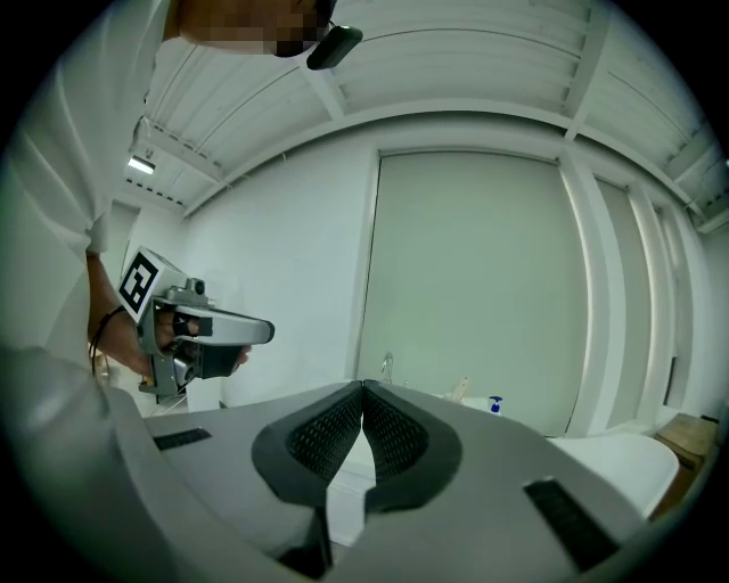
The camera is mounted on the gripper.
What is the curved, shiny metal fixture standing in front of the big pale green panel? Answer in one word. Faucet
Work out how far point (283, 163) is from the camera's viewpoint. Roughly 1494 mm
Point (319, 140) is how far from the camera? Roughly 1376 mm
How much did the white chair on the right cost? The photo can't tell.
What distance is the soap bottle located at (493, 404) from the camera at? Roughly 482 mm
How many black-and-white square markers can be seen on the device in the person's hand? There is one black-and-white square marker visible.
